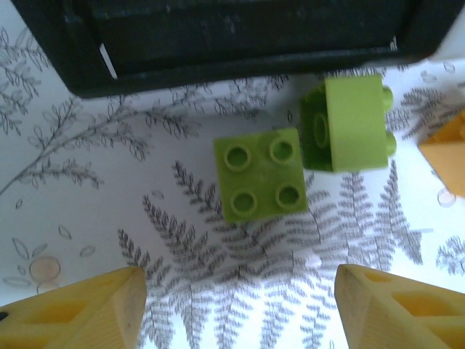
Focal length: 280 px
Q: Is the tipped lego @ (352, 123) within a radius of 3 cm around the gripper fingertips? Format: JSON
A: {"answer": false}
